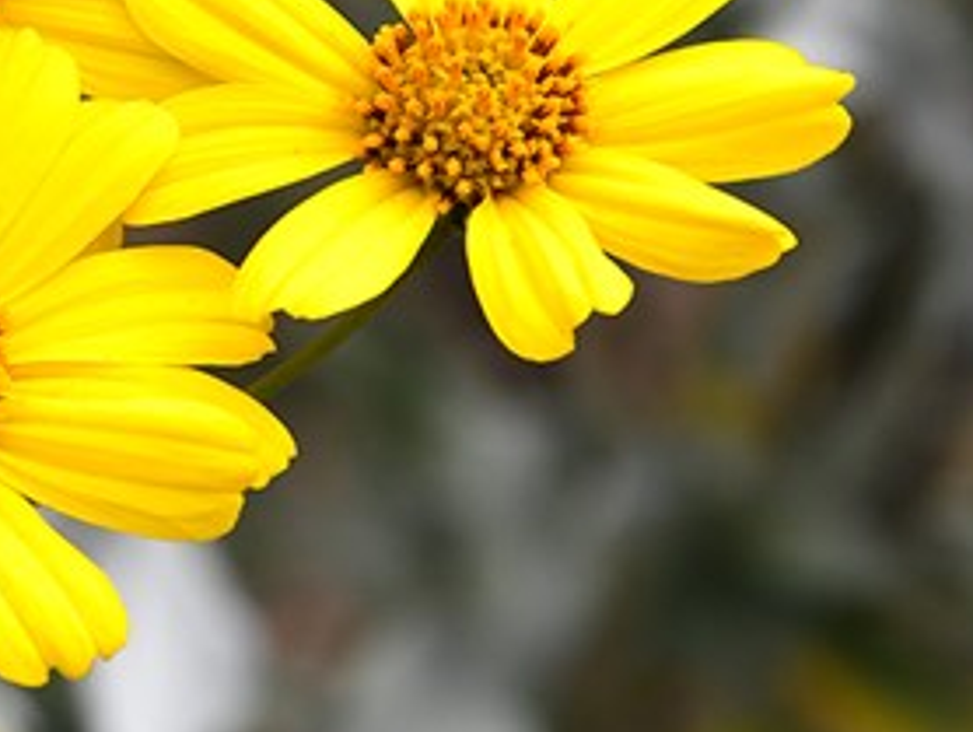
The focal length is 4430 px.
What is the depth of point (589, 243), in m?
0.20
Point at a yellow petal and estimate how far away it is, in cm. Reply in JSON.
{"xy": [134, 313], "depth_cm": 20.0}
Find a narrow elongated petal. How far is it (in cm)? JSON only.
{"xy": [722, 110], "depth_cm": 20.6}
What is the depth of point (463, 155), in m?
0.21
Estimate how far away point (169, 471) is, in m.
0.19
